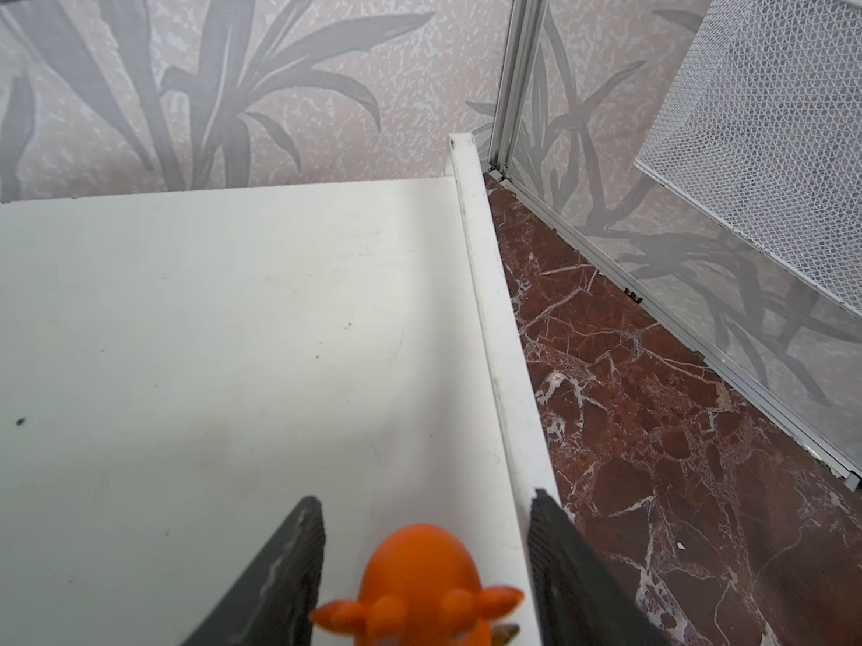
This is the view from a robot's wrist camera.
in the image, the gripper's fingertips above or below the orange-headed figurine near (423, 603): above
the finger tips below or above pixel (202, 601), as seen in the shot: above
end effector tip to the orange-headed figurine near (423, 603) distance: 2.0 cm
